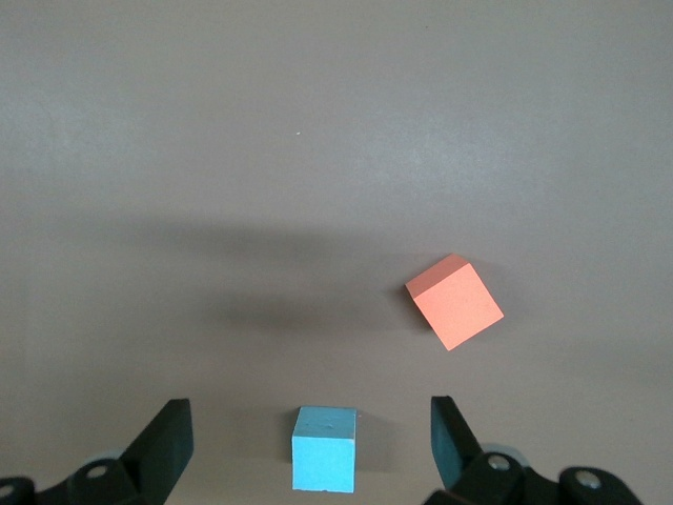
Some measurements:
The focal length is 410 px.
[request] The pink block at (449, 294), relative to the gripper: left side or right side?
[reply] Right.
[request] Give me the fingertip distance to the light blue block at (323, 437).
[reply] Approx. 0.26 metres.
[request] Advance the TCP 0.081 metres along its approach direction: would it remain short of the pink block at (449, 294)? (yes/no)
[reply] Yes.
